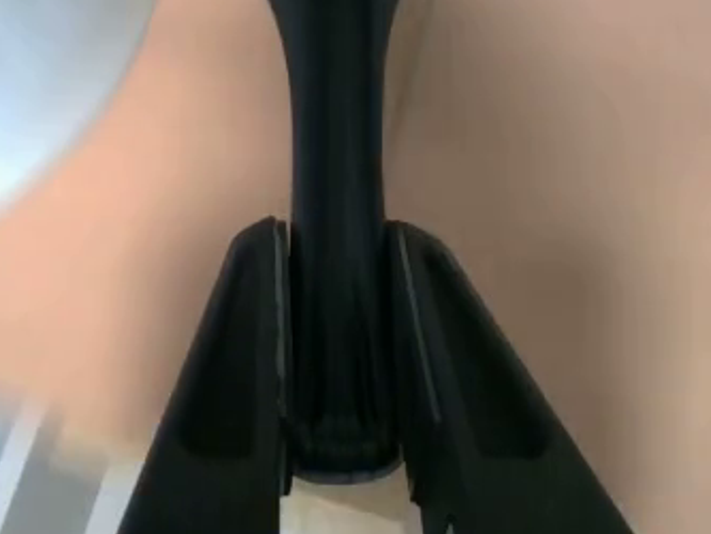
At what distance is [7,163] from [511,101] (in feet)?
0.455

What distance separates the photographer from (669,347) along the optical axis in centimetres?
17.6

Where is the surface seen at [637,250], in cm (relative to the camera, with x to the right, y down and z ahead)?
(7.0, -0.4, 18.4)

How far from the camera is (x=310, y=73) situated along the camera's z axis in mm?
132

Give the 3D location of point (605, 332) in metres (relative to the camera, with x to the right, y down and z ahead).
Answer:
(0.060, 0.016, 0.177)

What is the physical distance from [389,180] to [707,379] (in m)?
0.090

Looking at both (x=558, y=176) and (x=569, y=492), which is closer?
(x=569, y=492)

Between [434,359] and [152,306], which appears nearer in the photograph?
[434,359]

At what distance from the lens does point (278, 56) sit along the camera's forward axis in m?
0.205

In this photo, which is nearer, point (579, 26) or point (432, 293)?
point (432, 293)

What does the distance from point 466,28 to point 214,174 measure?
8.5 centimetres

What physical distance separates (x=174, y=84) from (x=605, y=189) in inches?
4.85

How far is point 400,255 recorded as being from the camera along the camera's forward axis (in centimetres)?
12.2

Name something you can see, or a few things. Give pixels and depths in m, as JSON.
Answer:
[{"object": "black handle", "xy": [332, 95], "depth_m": 0.131}]

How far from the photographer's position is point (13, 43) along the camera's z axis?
0.159 meters

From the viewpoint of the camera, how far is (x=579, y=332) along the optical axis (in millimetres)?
177

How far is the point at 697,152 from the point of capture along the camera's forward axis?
19.2cm

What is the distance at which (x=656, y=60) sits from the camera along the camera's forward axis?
20.3cm
